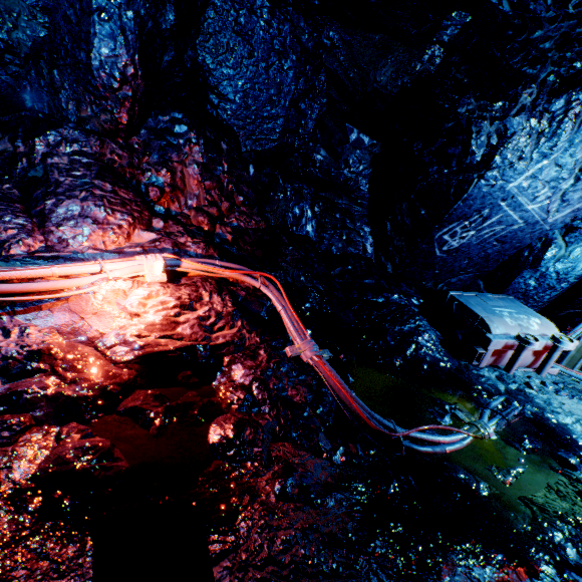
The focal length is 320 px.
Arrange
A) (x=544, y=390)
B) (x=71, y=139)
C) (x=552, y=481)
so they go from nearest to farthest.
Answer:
1. (x=552, y=481)
2. (x=71, y=139)
3. (x=544, y=390)

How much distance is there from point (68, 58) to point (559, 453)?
22.0 ft

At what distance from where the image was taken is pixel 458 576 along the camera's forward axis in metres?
1.91

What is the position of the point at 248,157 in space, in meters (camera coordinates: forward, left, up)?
(4.58, 0.63, 1.94)

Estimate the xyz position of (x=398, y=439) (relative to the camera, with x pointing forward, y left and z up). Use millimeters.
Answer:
(2807, -915, -1260)

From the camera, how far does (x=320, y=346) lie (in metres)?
4.22

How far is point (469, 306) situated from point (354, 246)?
2045 millimetres

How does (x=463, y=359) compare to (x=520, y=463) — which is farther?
(x=463, y=359)

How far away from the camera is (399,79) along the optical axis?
374 cm

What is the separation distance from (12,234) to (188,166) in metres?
2.14

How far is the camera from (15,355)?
2.24 metres

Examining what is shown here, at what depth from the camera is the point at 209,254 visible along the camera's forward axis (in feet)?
12.9

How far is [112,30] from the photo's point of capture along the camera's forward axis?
3273mm

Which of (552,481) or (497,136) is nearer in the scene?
(552,481)

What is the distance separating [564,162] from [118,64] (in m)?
5.53

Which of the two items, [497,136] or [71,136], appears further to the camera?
[497,136]

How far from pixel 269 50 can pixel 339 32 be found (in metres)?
0.85

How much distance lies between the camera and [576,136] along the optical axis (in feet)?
12.8

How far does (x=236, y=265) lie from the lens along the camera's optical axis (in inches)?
152

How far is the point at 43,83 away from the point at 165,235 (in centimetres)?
221

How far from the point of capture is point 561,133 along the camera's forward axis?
385 cm

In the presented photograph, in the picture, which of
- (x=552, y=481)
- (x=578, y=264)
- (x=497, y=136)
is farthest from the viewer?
(x=578, y=264)

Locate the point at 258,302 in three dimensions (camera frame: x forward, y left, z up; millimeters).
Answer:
(3653, 380, -126)
